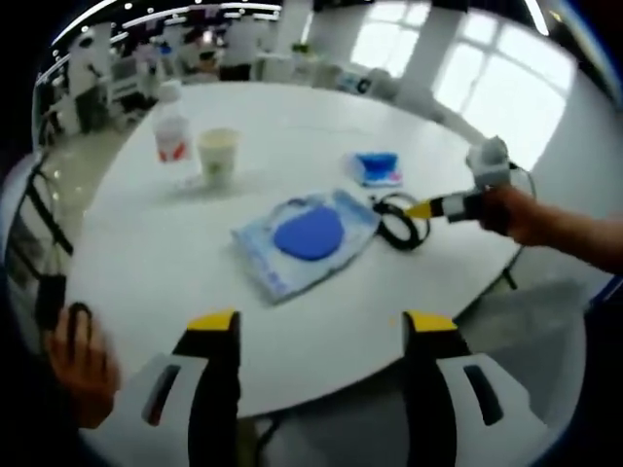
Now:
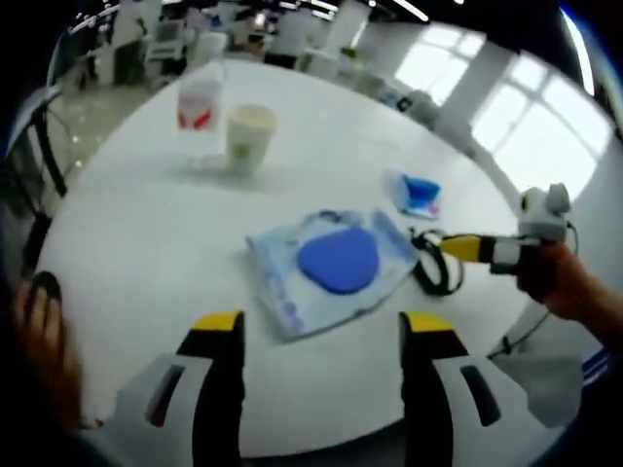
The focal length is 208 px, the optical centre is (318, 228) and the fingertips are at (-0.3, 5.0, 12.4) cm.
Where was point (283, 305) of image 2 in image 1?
[267, 275]
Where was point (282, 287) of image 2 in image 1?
[265, 262]
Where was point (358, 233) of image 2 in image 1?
[322, 211]
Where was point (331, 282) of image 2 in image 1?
[304, 252]
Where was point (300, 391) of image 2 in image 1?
[293, 342]
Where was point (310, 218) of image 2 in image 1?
[279, 207]
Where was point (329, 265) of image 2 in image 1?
[301, 240]
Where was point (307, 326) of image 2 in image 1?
[289, 288]
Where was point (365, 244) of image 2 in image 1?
[329, 218]
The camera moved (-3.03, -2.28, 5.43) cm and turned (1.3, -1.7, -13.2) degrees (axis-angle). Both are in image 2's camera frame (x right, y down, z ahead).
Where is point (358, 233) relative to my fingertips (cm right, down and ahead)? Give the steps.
Match in image 1: (322, 211)
Lens distortion: small
Corrected for the turn = (322, 211) rotated by (-1.3, 1.7, 13.2) degrees = (331, 218)
Shift in x = 331 - 358 = -27 px
Pixels from centre = 331 - 318 = 13 px
Depth = (focal length * move right - pixels from centre * move ahead) / shift = (208 * (-3.03) - 13 * 5.43) / (-27) = (-630.24 - 70.59) / (-27) = -700.83 / (-27) = 26.0 cm
Right of the camera = (x - centre x) * depth / focal length = (358 - 318) * 26.0 / 208 = 5.0 cm
Down from the camera = (y - centre y) * depth / focal length = (233 - 228) * 26.0 / 208 = 0.6 cm
From the fingertips = (right, down, depth) - fingertips = (5.0, 0.6, 26.0) - (-0.3, 5.0, 12.4) = (5.3, -4.4, 13.6) cm
Between the fingers? no
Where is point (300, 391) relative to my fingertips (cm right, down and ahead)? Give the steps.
Match in image 1: (293, 342)
Lens distortion: too large to triangulate
Depth ≈ 13.4 cm
Right of the camera ≈ -1.6 cm
Down from the camera ≈ 13.7 cm
From the fingertips = (right, down, depth) - fingertips = (-1.6, 13.7, 13.4) - (-0.3, 5.0, 12.4) = (-1.3, 8.7, 1.0) cm
Between the fingers? no
